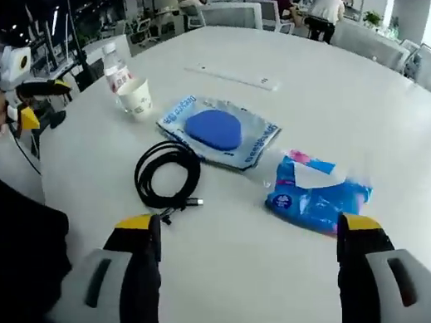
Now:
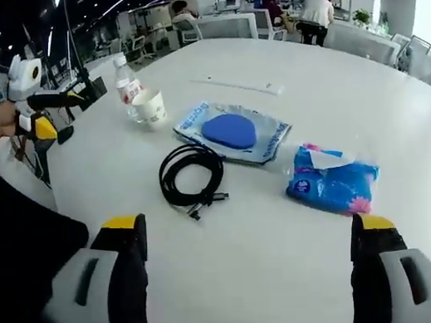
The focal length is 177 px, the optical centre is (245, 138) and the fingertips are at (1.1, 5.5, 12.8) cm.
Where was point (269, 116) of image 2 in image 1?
[258, 116]
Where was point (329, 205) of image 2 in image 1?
[311, 224]
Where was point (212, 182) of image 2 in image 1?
[187, 185]
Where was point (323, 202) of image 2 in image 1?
[305, 220]
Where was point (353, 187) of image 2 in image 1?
[340, 206]
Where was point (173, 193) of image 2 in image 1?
[148, 193]
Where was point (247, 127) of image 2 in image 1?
[233, 126]
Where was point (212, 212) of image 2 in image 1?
[184, 218]
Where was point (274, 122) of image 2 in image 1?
[263, 123]
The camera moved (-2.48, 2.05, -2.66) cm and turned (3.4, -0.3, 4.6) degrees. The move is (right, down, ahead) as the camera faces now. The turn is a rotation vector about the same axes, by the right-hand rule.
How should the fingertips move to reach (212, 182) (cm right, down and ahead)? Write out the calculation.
Match in image 1: (187, 185)
Lens distortion: too large to triangulate
Estimated depth ≈ 25.1 cm
Right of the camera ≈ -4.8 cm
Down from the camera ≈ 6.5 cm
Offset = (right, down, depth) − fingertips = (-4.8, 6.5, 25.1) − (1.1, 5.5, 12.8) = (-5.9, 1.0, 12.3) cm
Between the fingers? no
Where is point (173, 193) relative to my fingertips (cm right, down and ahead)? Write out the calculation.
Match in image 1: (148, 193)
Lens distortion: too large to triangulate
Estimated depth ≈ 24.5 cm
Right of the camera ≈ -10.9 cm
Down from the camera ≈ 8.3 cm
Offset = (right, down, depth) − fingertips = (-10.9, 8.3, 24.5) − (1.1, 5.5, 12.8) = (-12.0, 2.8, 11.7) cm
Between the fingers? no
